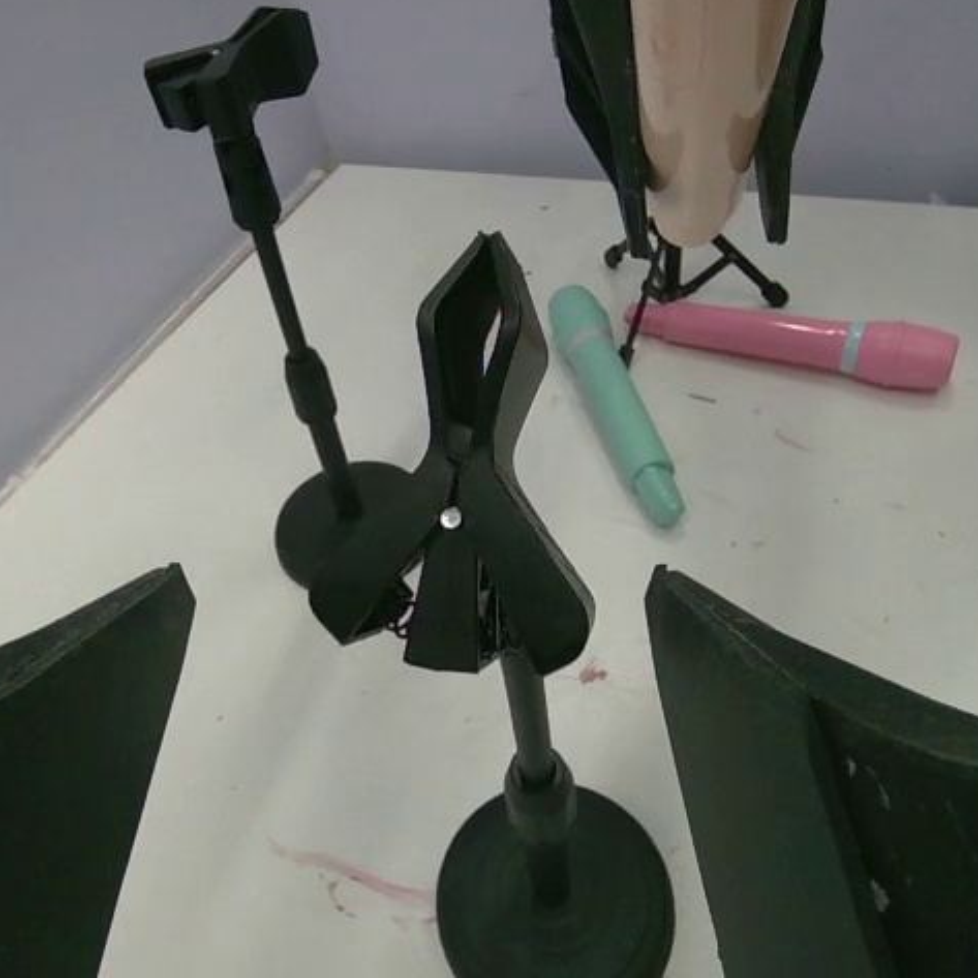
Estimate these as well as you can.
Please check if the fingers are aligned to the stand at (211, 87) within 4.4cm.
No.
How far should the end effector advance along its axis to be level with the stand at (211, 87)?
25.4cm.
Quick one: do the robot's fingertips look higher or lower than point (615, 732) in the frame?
Higher.
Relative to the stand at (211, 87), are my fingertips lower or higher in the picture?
Lower.
